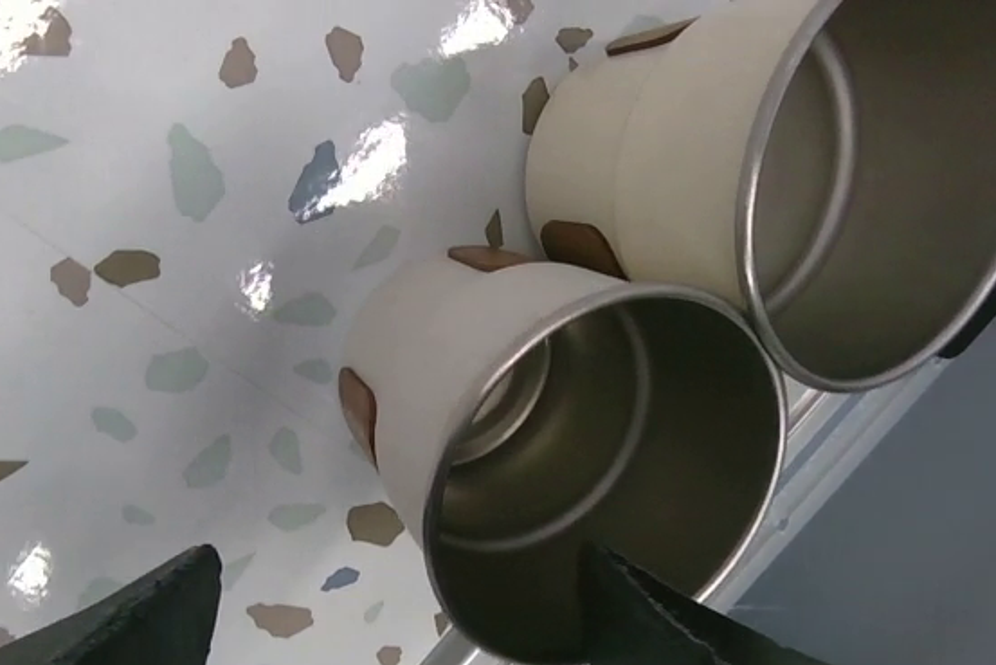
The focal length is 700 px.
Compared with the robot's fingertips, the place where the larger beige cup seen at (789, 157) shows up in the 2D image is higher.
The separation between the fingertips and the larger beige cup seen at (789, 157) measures 13.9 cm.
